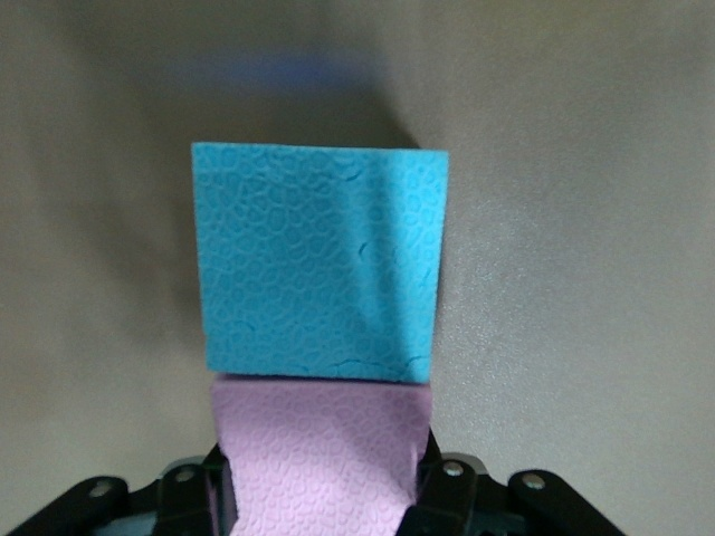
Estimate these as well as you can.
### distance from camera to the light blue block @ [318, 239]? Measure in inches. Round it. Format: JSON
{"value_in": 4}

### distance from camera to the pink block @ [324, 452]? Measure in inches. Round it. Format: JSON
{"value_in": 5}

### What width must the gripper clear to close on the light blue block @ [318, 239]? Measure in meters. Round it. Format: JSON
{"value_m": 0.06}

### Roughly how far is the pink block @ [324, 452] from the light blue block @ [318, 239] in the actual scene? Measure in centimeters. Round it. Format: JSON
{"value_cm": 6}

